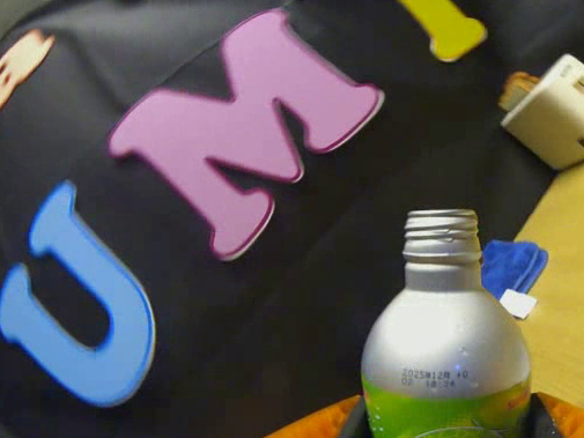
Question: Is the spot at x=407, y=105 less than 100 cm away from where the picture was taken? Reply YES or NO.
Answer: YES.

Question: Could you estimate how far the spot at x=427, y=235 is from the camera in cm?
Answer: 11 cm.

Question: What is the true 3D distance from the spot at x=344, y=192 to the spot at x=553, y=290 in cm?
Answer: 28 cm.

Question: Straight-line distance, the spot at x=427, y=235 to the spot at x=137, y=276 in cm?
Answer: 41 cm.

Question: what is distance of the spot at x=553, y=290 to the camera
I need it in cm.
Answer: 27 cm.

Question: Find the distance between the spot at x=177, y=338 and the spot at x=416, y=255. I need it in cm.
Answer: 39 cm.

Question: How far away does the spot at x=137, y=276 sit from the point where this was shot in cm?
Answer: 43 cm.

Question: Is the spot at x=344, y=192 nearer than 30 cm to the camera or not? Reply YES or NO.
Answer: NO.

